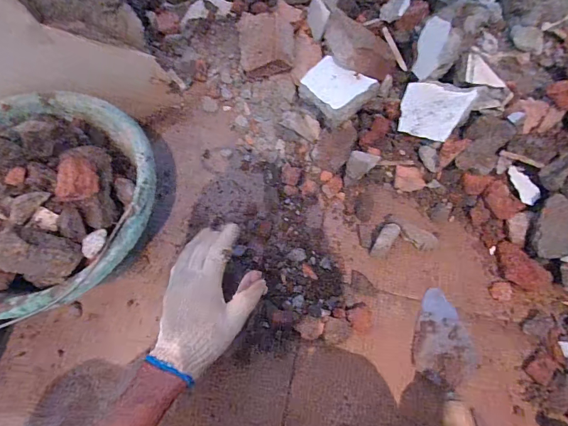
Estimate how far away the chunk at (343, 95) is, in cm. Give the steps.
Endpoints: (328, 125), (375, 79)
True size: about 10.1 cm
Apparent size = sqrt((375 - 328)^2 + (125 - 79)^2) = 66 px
Focal length: about 360 px
Depth = focal length * true size / apparent size = 360 * 10.1 / 66 = 55.1 cm
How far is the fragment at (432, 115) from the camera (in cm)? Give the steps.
Endpoints: (400, 104), (468, 115)
True size: about 10.2 cm
Apparent size = sqrt((468 - 400)^2 + (115 - 104)^2) = 69 px
Depth = focal length * true size / apparent size = 360 * 10.2 / 69 = 53.2 cm
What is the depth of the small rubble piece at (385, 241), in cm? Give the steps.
Endpoints: (395, 223), (374, 256)
True size: about 6.0 cm
Apparent size = sqrt((395 - 374)^2 + (256 - 223)^2) = 39 px
Depth = focal length * true size / apparent size = 360 * 6.0 / 39 = 55.4 cm
